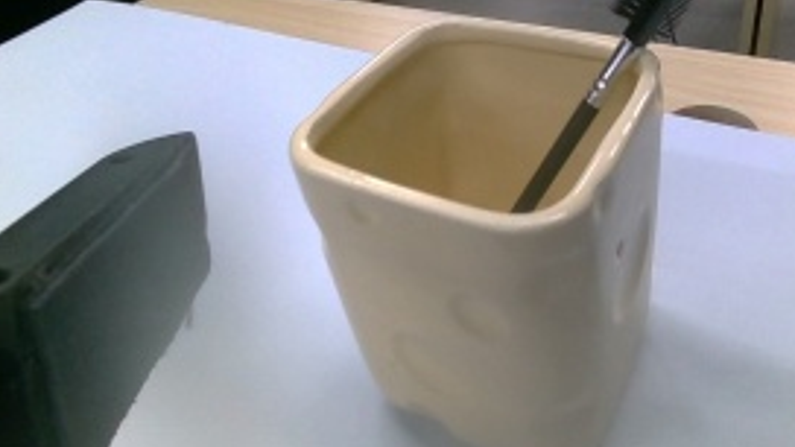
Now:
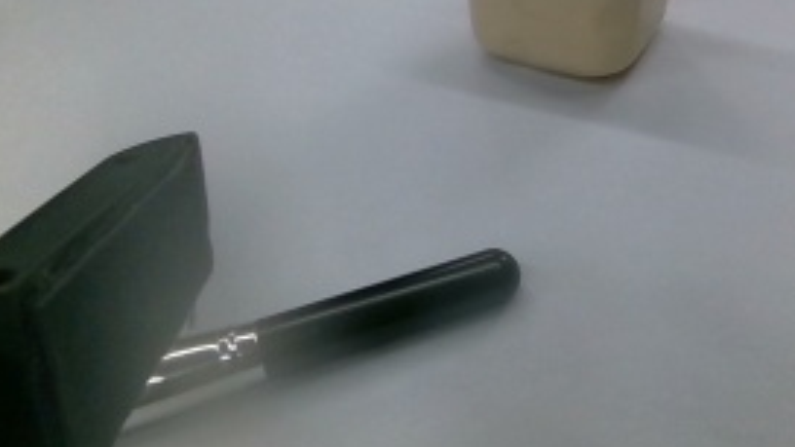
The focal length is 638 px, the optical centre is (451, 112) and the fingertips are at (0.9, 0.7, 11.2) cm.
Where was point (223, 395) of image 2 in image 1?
out of view
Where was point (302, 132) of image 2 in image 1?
out of view
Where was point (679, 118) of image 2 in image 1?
out of view
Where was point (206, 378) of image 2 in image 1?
out of view
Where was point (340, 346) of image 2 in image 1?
out of view
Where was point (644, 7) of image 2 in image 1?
[608, 372]
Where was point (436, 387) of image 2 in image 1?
out of view
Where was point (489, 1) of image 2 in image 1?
[380, 356]
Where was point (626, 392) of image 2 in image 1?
out of view
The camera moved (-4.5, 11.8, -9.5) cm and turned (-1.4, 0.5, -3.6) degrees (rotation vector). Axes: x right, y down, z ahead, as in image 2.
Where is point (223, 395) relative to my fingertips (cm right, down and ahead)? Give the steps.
Match in image 1: out of view, so can't triangulate
Depth by eye ~ 18.1 cm
Right of the camera = (x - centre x) * depth / focal length = (223 - 451) * 18.1 / 638 = -6.5 cm
Down from the camera = (y - centre y) * depth / focal length = (395 - 112) * 18.1 / 638 = 8.0 cm
Offset = (right, down, depth) - fingertips = (-6.5, 8.0, 18.1) - (0.9, 0.7, 11.2) = (-7.4, 7.3, 6.9) cm
Between the fingers? no
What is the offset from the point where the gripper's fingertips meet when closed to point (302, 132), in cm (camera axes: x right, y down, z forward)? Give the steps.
Match in image 1: out of view, so can't triangulate
Depth by eye ~ 27.8 cm
Right of the camera = (x - centre x) * depth / focal length = (302 - 451) * 27.8 / 638 = -6.5 cm
Down from the camera = (y - centre y) * depth / focal length = (132 - 112) * 27.8 / 638 = 0.9 cm
Offset = (right, down, depth) - fingertips = (-6.5, 0.9, 27.8) - (0.9, 0.7, 11.2) = (-7.4, 0.2, 16.6) cm
Between the fingers? no
